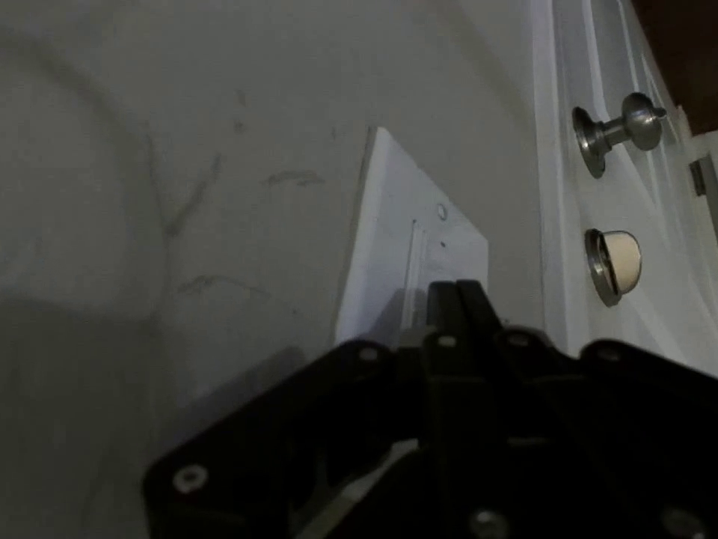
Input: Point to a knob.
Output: column 640, row 123
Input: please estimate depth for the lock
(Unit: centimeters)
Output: 43.9 centimeters.
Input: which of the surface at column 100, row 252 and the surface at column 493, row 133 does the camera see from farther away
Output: The surface at column 493, row 133.
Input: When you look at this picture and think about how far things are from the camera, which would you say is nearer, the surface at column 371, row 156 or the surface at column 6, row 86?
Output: The surface at column 6, row 86.
